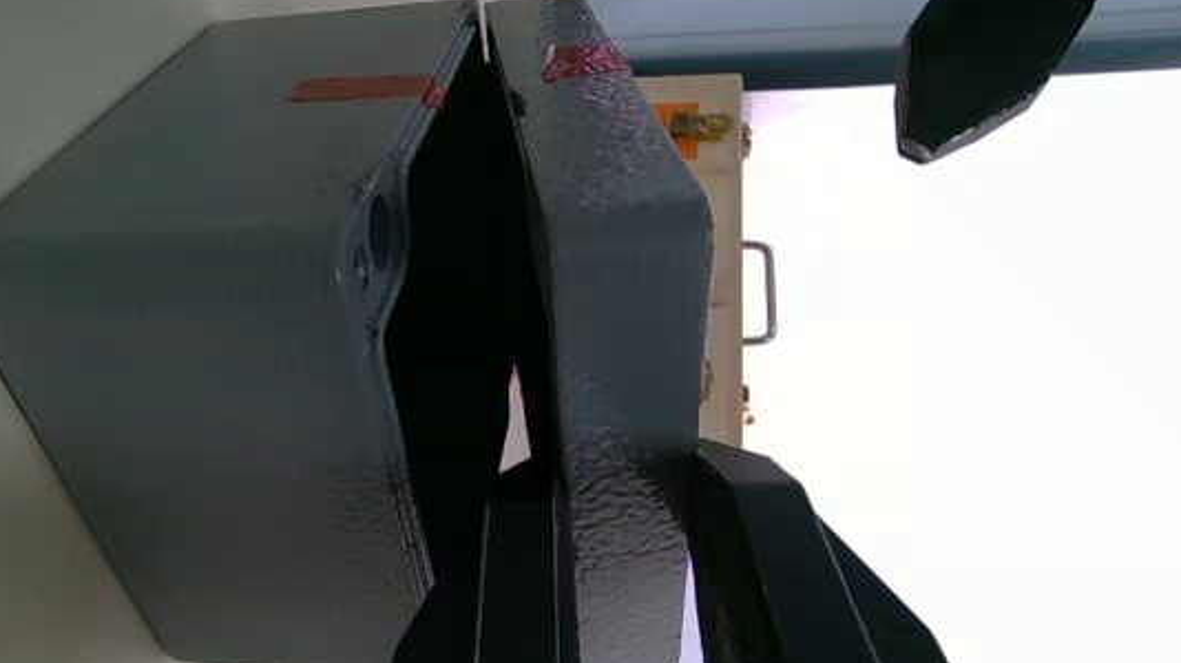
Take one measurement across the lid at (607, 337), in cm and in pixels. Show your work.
Actual size ≈ 1.5 cm
Edge pixels: (554, 345), (705, 323)
Size in the image = √((705 - 554)² + (345 - 323)²) = 153 px
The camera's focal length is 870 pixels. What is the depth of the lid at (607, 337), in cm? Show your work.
Depth = focal length × actual size / size in the image = 870 × 1.5 / 153 = 8.5 cm
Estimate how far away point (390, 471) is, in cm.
9.0
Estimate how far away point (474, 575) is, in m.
0.077
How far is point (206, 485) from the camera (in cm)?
9.8
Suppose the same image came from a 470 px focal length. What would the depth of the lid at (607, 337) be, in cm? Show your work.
Depth = focal length × actual size / size in the image = 470 × 1.5 / 153 = 4.6 cm
